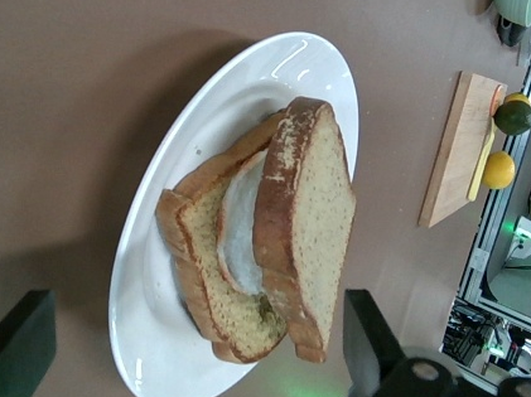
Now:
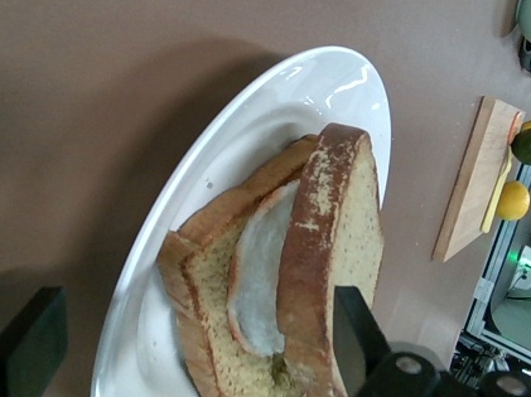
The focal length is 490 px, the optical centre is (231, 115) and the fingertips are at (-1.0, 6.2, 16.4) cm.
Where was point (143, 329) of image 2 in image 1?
[148, 272]
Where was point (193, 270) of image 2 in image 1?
[186, 219]
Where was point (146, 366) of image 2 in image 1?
[153, 302]
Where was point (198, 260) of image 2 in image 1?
[190, 211]
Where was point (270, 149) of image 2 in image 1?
[250, 121]
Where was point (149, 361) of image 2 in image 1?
[155, 298]
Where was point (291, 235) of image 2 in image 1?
[263, 186]
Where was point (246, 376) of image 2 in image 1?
[236, 311]
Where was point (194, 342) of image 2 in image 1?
[191, 281]
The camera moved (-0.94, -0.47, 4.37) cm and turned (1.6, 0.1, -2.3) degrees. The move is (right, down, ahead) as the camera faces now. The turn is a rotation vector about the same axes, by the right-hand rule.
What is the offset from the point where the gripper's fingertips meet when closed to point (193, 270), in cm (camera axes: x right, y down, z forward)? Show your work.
Match in image 1: (186, 219)
Lens distortion: small
Corrected for the turn = (186, 219) rotated by (-1.6, -0.1, 2.3) degrees = (180, 231)
Shift in y = 231 - 270 = -39 px
Pixels from centre = 231 - 115 = 116 px
Depth = (focal length × move down - pixels from centre × move ahead) / shift = (490 × (-0.47) - 116 × 4.37) / (-39) = (-230.3 - 506.92) / (-39) = -737.22 / (-39) = 18.9 cm
Right of the camera = (x - centre x) × depth / focal length = (193 - 231) × 18.9 / 490 = -1.5 cm
Down from the camera = (y - centre y) × depth / focal length = (270 - 115) × 18.9 / 490 = 6.0 cm
Offset = (right, down, depth) - fingertips = (-1.5, 6.0, 18.9) - (-1.0, 6.2, 16.4) = (-0.5, -0.2, 2.5) cm
Is that point where the fingertips would close? no
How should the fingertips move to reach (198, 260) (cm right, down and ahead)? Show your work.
Match in image 1: (190, 211)
Lens distortion: small
Corrected for the turn = (190, 211) rotated by (-1.6, -0.1, 2.3) degrees = (185, 224)
Shift in y = 224 - 260 = -36 px
Pixels from centre = 224 - 115 = 109 px
Depth = (focal length × move down - pixels from centre × move ahead) / shift = (490 × (-0.47) - 109 × 4.37) / (-36) = (-230.3 - 476.33) / (-36) = -706.63 / (-36) = 19.6 cm
Right of the camera = (x - centre x) × depth / focal length = (198 - 231) × 19.6 / 490 = -1.3 cm
Down from the camera = (y - centre y) × depth / focal length = (260 - 115) × 19.6 / 490 = 5.8 cm
Offset = (right, down, depth) - fingertips = (-1.3, 5.8, 19.6) - (-1.0, 6.2, 16.4) = (-0.3, -0.4, 3.2) cm
Is that point where the fingertips would close? no
